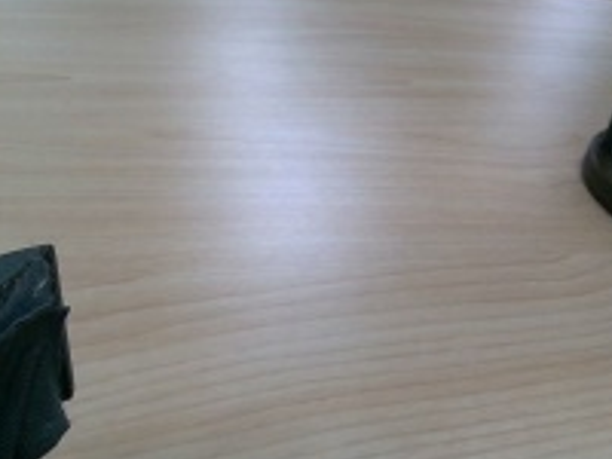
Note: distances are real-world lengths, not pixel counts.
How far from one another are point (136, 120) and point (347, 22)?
195mm

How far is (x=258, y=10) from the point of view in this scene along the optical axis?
43.2 cm

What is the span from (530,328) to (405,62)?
0.719 ft

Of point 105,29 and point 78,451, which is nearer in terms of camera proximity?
point 78,451

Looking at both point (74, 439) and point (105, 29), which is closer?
point (74, 439)

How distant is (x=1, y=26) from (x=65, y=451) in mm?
275

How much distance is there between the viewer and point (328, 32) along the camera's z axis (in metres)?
0.418

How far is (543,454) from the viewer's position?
0.576 feet

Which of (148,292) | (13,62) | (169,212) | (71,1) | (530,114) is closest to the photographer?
(148,292)

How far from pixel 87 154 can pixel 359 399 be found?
0.500 ft

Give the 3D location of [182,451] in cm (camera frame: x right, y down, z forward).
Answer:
(-3.1, 5.5, 16.3)

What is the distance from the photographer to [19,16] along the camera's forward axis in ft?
1.220

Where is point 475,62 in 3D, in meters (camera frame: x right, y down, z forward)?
(0.104, -0.102, 0.408)

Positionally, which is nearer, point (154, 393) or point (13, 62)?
point (154, 393)

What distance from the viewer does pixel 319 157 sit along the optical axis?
0.952 feet

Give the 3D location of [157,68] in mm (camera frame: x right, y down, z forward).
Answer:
(-74, -81, 341)

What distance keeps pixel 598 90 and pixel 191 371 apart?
1.071ft

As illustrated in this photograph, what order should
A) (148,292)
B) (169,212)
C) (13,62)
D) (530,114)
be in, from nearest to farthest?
(148,292)
(169,212)
(13,62)
(530,114)

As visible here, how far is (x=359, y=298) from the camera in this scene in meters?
0.218

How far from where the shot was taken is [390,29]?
1.437 ft

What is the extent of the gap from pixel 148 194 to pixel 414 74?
191 millimetres

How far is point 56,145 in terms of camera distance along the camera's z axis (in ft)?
0.885

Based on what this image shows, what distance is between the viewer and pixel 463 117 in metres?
0.343
